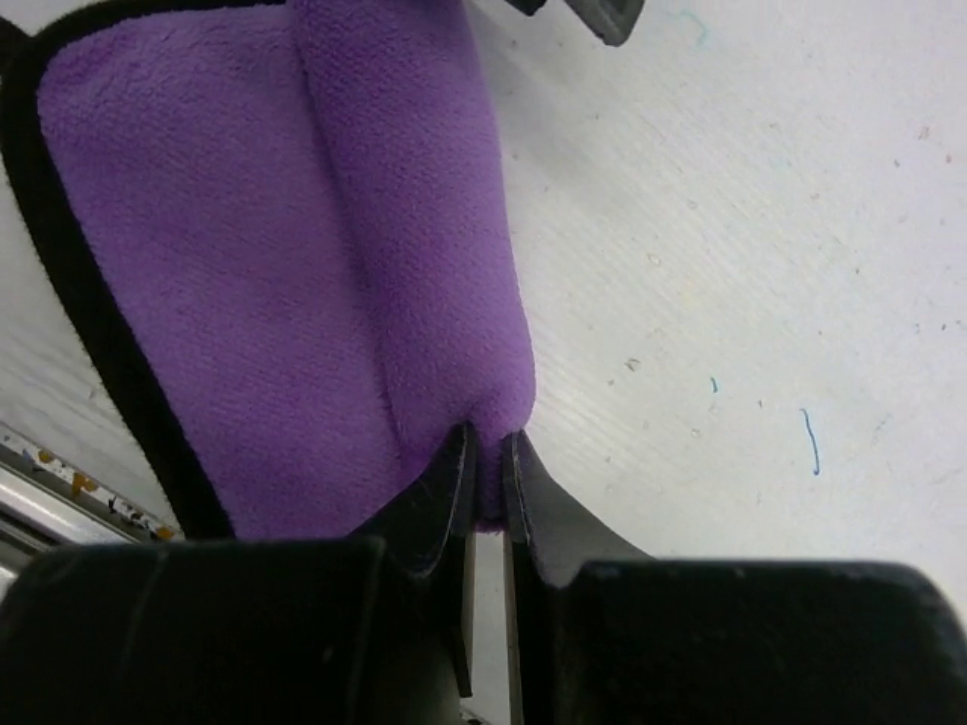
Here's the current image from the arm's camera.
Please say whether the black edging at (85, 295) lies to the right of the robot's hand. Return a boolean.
false
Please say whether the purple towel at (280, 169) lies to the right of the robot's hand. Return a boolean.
false
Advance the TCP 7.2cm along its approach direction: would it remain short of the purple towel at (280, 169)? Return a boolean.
false
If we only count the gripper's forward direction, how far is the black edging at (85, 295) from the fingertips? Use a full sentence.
To be level with the black edging at (85, 295), the gripper must still advance 26mm.
